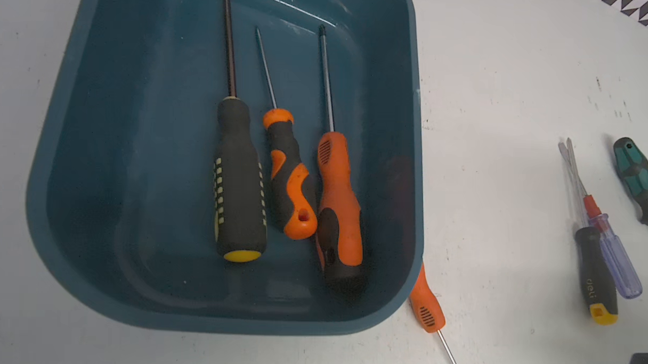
Question: To spot the dark teal storage box seen at x=121, y=222 near the beginning of an edge-to-edge sweep of the photo, should the sweep begin at the left or right edge?
Answer: left

Question: If the handle seen at x=238, y=167 is towed to the left on screen, is it being pulled toward the orange-and-black screwdriver seen at x=338, y=238?
Answer: no

Question: Sliding the dark teal storage box seen at x=121, y=222 straight sideways out of the frame, which way is the longer trip, right or left?
Answer: right

Question: Which way, left or right, should the view swing so the shot moves off the handle seen at x=238, y=167 and onto the orange-and-black screwdriver seen at x=338, y=238?
Answer: right

